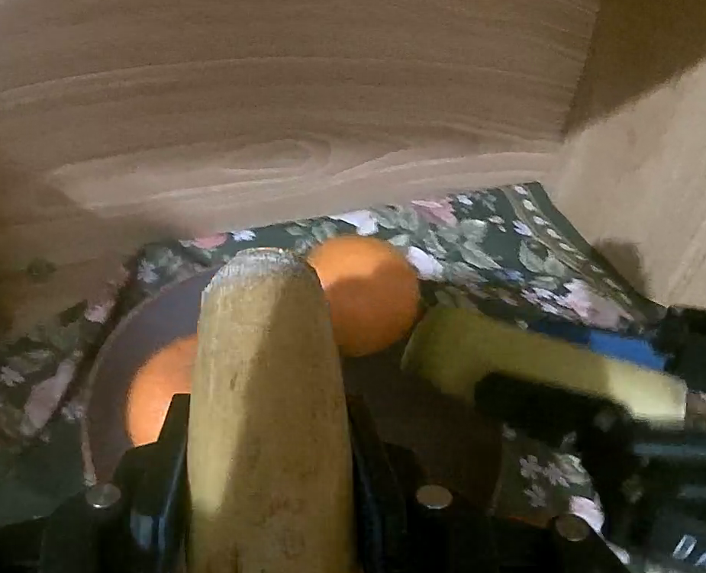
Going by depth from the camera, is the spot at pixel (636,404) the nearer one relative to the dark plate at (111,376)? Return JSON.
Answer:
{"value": true}
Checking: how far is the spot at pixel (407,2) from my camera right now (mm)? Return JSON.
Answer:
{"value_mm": 262}
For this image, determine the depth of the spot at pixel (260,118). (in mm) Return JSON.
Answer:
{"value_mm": 275}
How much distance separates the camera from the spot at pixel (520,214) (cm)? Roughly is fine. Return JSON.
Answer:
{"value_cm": 41}
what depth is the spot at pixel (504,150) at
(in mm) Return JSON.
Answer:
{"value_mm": 398}
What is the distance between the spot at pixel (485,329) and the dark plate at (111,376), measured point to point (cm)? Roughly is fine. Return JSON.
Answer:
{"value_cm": 16}
